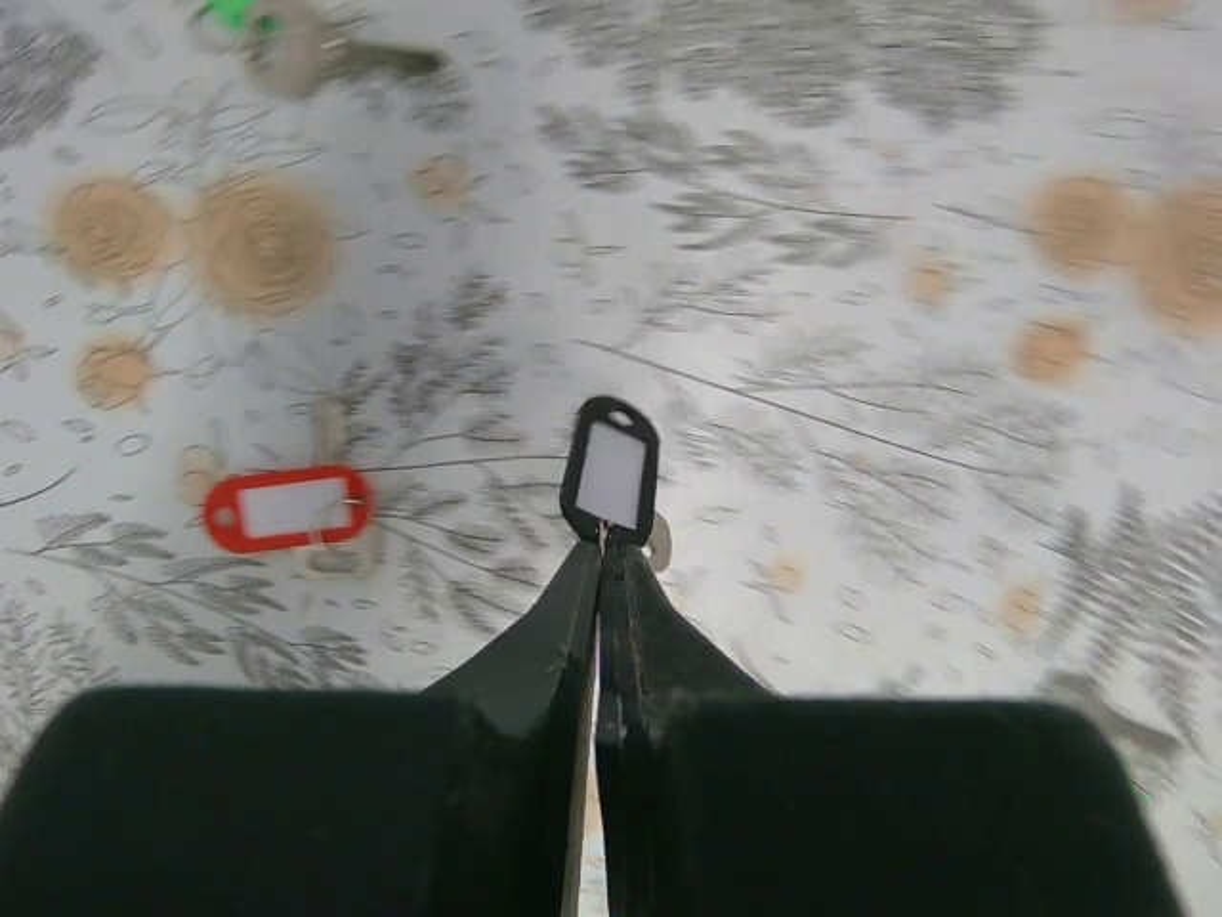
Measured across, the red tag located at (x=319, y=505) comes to 21 millimetres.
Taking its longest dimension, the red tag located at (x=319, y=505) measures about 48 millimetres.
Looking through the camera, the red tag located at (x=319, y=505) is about 211 millimetres away.
